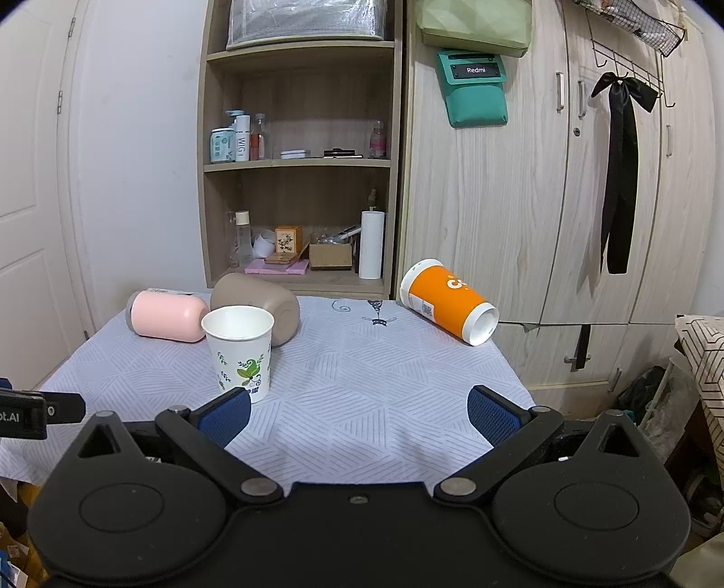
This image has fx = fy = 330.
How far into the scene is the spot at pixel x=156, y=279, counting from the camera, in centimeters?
Its depth is about 121.7 centimeters.
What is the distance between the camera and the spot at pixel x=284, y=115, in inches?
The camera is 35.2 inches from the spot at pixel x=284, y=115.
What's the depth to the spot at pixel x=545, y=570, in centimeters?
Estimated at 3.3 centimeters.
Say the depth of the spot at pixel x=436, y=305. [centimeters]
Looks like 45.2 centimeters.
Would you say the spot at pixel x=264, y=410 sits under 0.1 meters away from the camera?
no
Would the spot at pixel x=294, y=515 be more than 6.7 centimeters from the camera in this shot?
no
